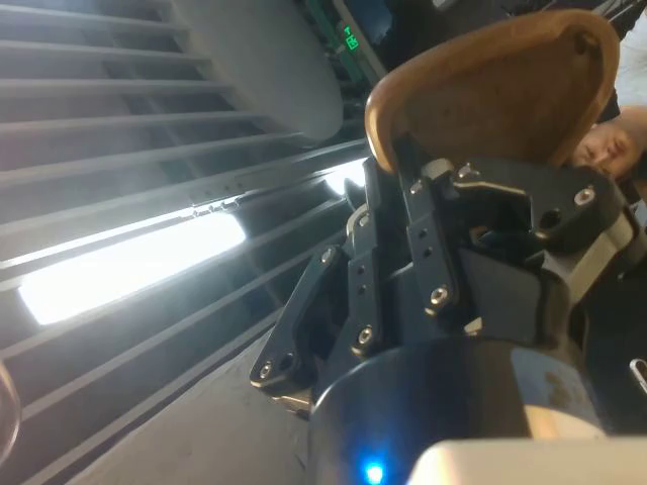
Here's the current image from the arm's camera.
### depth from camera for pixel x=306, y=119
Maybe 379.1cm.

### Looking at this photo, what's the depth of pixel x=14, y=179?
The camera is 213.9cm from pixel x=14, y=179.

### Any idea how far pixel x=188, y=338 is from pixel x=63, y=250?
Estimated: 67.4cm.

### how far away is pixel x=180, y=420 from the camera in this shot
Roughly 235.4cm from the viewpoint.

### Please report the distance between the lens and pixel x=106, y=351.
Its depth is about 227.0cm.

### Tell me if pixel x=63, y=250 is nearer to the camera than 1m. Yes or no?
no

